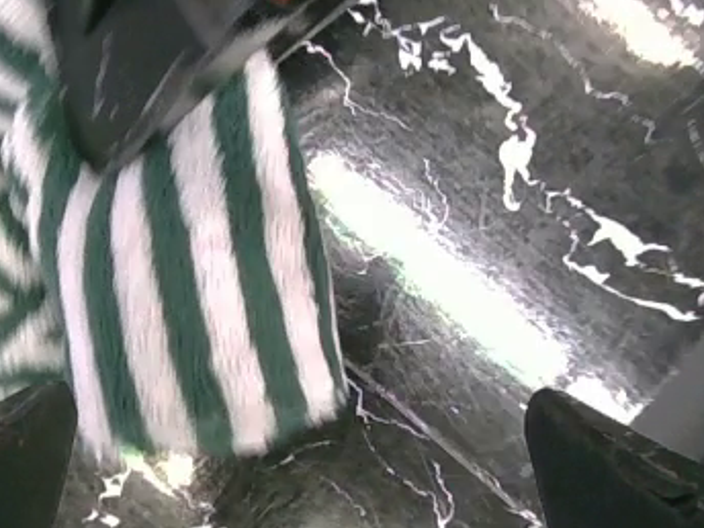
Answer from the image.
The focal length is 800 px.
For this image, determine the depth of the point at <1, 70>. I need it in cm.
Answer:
16.4
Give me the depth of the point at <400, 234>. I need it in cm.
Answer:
22.9
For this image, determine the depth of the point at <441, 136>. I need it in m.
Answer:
0.229
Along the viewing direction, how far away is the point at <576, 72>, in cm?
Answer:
23.1
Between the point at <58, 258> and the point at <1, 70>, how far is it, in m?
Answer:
0.041
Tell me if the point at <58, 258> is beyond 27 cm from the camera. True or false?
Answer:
false
